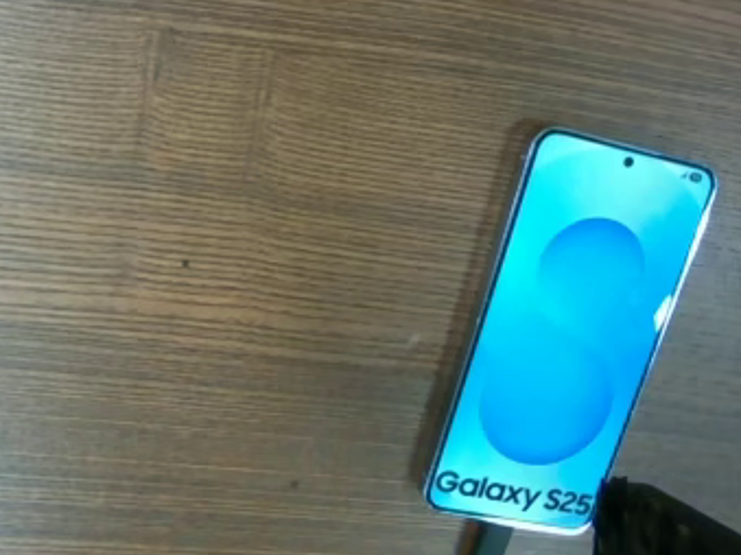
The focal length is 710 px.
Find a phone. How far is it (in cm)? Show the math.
Location: (610, 208)
Endpoints: (506, 522), (631, 147)
Apparent span = sqrt((631 - 506)^2 + (522 - 147)^2) = 395 px
Real span ≈ 14.4 cm
Depth = focal length * real span / apparent span = 710 * 14.4 / 395 = 25.9 cm
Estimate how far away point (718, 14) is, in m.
0.24
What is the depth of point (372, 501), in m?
0.27
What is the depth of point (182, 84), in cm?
22.7
